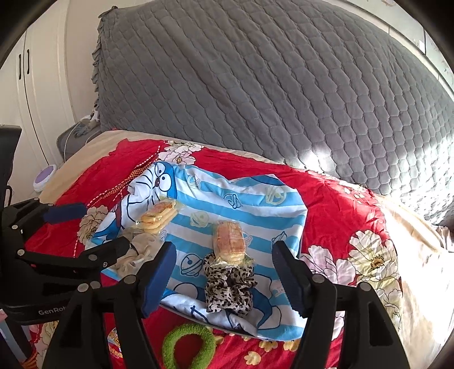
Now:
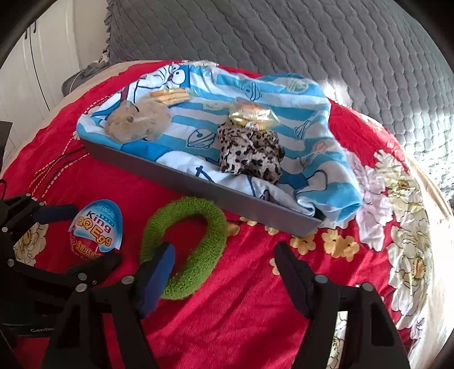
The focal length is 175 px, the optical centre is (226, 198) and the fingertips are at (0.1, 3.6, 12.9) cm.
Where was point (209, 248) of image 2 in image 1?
[204, 356]
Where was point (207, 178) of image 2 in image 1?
[199, 314]
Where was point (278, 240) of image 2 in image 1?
[250, 344]
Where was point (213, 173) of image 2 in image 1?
[203, 310]
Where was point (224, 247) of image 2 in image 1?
[214, 352]
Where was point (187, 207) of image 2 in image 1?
[188, 332]
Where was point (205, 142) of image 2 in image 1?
[195, 270]
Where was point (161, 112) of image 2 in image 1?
[155, 244]
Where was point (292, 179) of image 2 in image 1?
[262, 303]
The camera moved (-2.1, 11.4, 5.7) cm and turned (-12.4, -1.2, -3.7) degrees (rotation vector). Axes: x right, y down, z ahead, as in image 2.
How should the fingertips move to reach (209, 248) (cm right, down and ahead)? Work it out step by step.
In image 1: (204, 356)
Lens distortion: too large to triangulate
Estimated depth: about 12.0 cm
Right of the camera: about -1.2 cm
Down from the camera: about 3.6 cm
Offset = (right, down, depth) - fingertips = (-1.2, 3.6, 12.0) - (0.1, 3.6, 12.9) = (-1.3, 0.0, -0.9) cm
Between the fingers? yes
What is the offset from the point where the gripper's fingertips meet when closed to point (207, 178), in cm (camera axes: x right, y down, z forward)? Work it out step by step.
In image 1: (199, 314)
Lens distortion: too large to triangulate
Estimated depth: about 14.5 cm
Right of the camera = (x - centre x) * depth / focal length = (207 - 226) * 14.5 / 175 = -1.6 cm
Down from the camera = (y - centre y) * depth / focal length = (178 - 198) * 14.5 / 175 = -1.7 cm
Offset = (right, down, depth) - fingertips = (-1.6, -1.7, 14.5) - (0.1, 3.6, 12.9) = (-1.7, -5.3, 1.6) cm
Between the fingers? no
